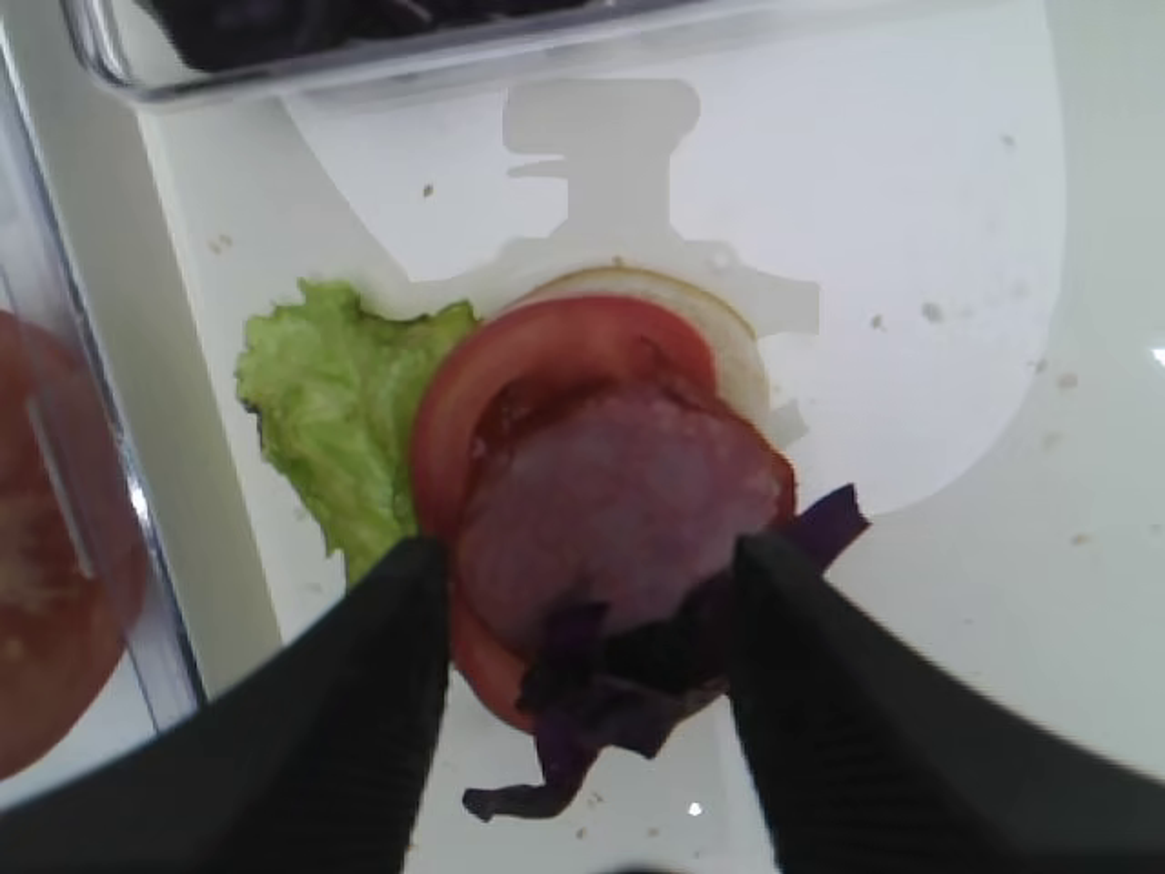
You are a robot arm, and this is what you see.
[INFO] camera range to the lettuce @ 334,377: 18.9 cm.
[INFO] the meat patty width estimate: 6.2 cm.
[INFO] 3D distance between the tomato slice @ 62,645 and the meat patty @ 625,501: 12.0 cm.
[INFO] range to the tomato slice @ 62,645: 18.4 cm.
[INFO] lens-to-meat patty distance: 16.1 cm.
